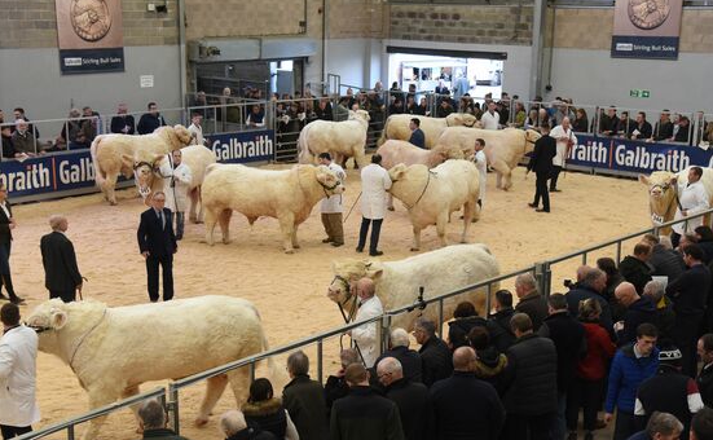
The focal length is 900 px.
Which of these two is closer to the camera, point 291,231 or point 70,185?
point 291,231

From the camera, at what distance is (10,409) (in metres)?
6.81

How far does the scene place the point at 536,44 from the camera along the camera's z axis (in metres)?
24.6

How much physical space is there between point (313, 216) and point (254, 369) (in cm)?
1052

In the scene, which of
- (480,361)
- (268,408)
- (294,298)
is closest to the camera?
(268,408)

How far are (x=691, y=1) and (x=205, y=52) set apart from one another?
12.0 metres

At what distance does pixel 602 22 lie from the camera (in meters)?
23.6

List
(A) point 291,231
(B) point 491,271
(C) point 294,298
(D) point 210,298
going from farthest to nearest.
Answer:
1. (A) point 291,231
2. (C) point 294,298
3. (B) point 491,271
4. (D) point 210,298

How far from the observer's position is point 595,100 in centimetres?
2392

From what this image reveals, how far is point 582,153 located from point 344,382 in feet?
54.9

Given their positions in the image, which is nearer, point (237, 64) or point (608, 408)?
point (608, 408)

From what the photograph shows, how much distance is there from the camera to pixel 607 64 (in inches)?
928

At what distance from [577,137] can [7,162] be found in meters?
12.8

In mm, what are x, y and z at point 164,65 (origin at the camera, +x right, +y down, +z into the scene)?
(-4766, -3846, 22482)

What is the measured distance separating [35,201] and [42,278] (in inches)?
206

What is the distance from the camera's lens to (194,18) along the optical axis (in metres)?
23.1

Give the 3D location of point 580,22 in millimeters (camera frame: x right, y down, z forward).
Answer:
(5947, -5240, 24036)

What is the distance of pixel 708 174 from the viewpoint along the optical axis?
46.3 feet

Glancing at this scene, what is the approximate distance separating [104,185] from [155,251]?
6.89m

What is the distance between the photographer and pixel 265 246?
14.7 m

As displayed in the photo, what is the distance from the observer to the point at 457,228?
16065mm

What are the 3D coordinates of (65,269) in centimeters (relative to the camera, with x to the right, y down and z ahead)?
(-321, 55, 993)

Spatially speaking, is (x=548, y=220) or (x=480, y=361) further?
(x=548, y=220)
